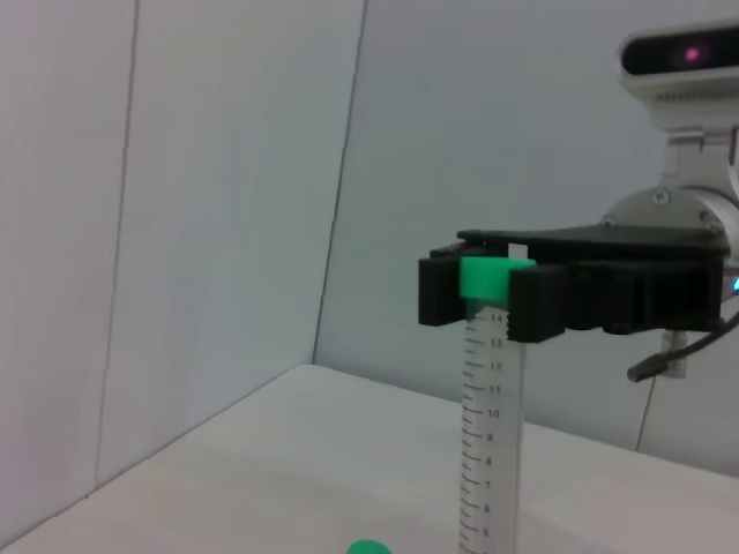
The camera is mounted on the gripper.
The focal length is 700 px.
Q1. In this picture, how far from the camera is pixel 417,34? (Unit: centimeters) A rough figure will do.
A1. approximately 83 centimeters

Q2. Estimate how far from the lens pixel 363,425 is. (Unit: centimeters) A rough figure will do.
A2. approximately 72 centimeters

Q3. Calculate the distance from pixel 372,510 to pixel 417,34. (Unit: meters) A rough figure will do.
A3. approximately 0.54 meters

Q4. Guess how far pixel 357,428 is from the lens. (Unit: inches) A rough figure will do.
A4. approximately 28 inches

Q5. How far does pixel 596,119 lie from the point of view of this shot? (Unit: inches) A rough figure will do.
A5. approximately 30 inches

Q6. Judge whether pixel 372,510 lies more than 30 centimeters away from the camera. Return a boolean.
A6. true

